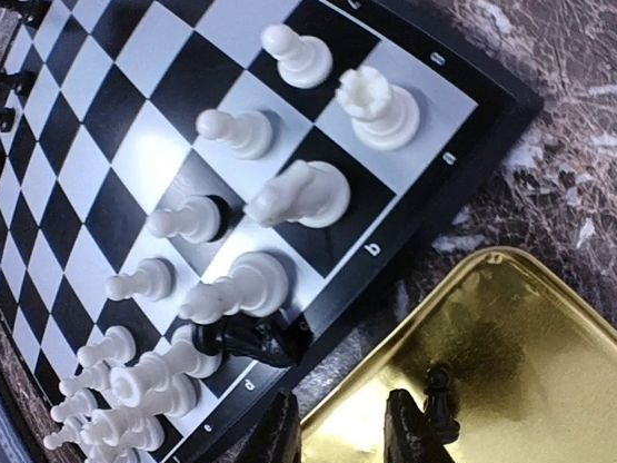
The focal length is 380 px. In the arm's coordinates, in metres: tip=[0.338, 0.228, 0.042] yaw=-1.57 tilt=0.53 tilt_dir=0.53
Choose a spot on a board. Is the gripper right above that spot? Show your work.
Board: at (145, 42)
Going straight down, the gripper lands at: (362, 376)
Error right in the image ≈ -0.085 m
Error up in the image ≈ 0.120 m
Image right, in the arm's axes = (cos(yaw), sin(yaw)) = (cos(-1.57), sin(-1.57)) = (0.001, -1.000)
Image up, in the arm's axes = (-sin(yaw), cos(yaw)) = (1.000, 0.001)
Move = error right × image right + error up × image up = -0.085 × (0.001, -1.000) + 0.120 × (1.000, 0.001) = (0.120, 0.085) m
Goal = tip + move = (0.338, 0.228) + (0.120, 0.085) = (0.458, 0.313) m
Distance to move = √(0.120² + 0.085²) = 0.147 m
Lined up (within 0.02 m)? 0.147 ≥ 0.02, so no
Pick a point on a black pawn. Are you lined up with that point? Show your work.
Black pawn: at (436, 376)
Going straight down, the gripper lands at: (362, 376)
Error right in the image ≈ 0.023 m
Error up in the image ≈ 0.000 m
Image right, in the arm's axes = (cos(yaw), sin(yaw)) = (cos(-1.57), sin(-1.57)) = (0.001, -1.000)
Image up, in the arm's axes = (-sin(yaw), cos(yaw)) = (1.000, 0.001)
Move = error right × image right + error up × image up = 0.023 × (0.001, -1.000) + 0.000 × (1.000, 0.001) = (0.000, -0.023) m
Goal = tip + move = (0.338, 0.228) + (0.000, -0.023) = (0.338, 0.205) m
Distance to move = √(0.000² + (-0.023)²) = 0.023 m
Lined up (within 0.02 m)? 0.023 ≥ 0.02, so no
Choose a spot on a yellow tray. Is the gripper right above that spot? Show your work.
Yellow tray: at (559, 401)
Going straight down, the gripper lands at: (362, 376)
Error right in the image ≈ 0.066 m
Error up in the image ≈ -0.010 m
Image right, in the arm's axes = (cos(yaw), sin(yaw)) = (cos(-1.57), sin(-1.57)) = (0.001, -1.000)
Image up, in the arm's axes = (-sin(yaw), cos(yaw)) = (1.000, 0.001)
Move = error right × image right + error up × image up = 0.066 × (0.001, -1.000) + (-0.010) × (1.000, 0.001) = (-0.010, -0.066) m
Goal = tip + move = (0.338, 0.228) + (-0.010, -0.066) = (0.328, 0.162) m
Distance to move = √((-0.010)² + (-0.066)²) = 0.067 m
Lined up (within 0.02 m)? 0.067 ≥ 0.02, so no
